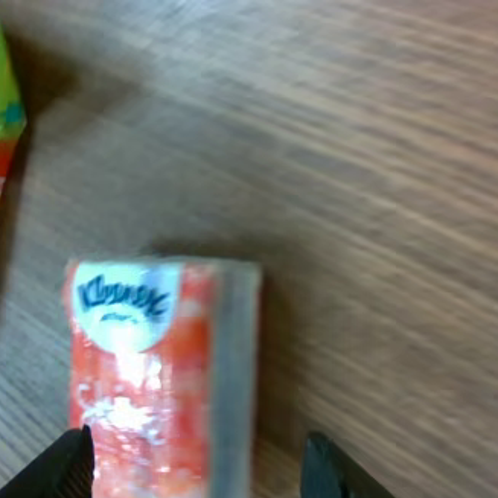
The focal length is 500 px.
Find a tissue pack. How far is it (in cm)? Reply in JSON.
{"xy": [159, 398], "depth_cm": 12.1}
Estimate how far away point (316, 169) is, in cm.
13.5
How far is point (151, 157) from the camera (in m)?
0.16
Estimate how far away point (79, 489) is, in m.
0.09
